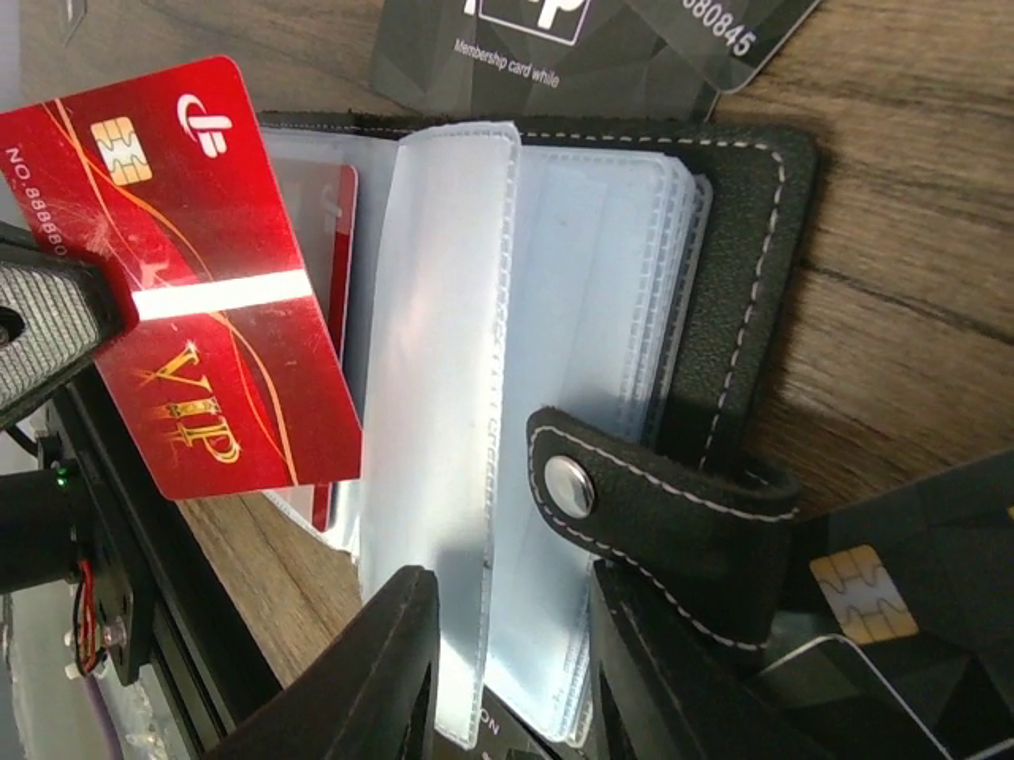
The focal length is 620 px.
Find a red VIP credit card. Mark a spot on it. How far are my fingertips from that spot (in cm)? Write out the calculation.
Where the fingertips would meet: at (514, 602), depth ≈ 9.5 cm
Red VIP credit card: at (143, 178), depth ≈ 11.4 cm
Forward = object depth − fingertip depth = 11.4 − 9.5 = 1.9 cm
Right of the fingertips ≈ -6.9 cm
Down from the fingertips ≈ -7.2 cm
Distance = √(forward² + right² + down²) = √(1.9² + (-6.9)² + (-7.2)²) = 10.2 cm
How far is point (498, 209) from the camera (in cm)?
9.7
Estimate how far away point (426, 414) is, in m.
0.109
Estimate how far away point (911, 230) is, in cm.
6.9
